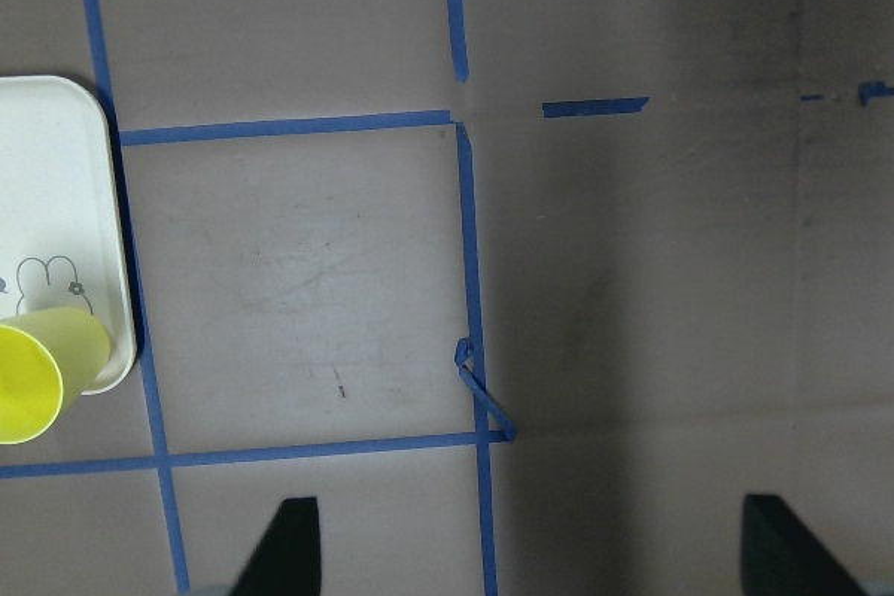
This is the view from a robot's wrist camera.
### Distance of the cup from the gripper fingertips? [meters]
0.377 m.

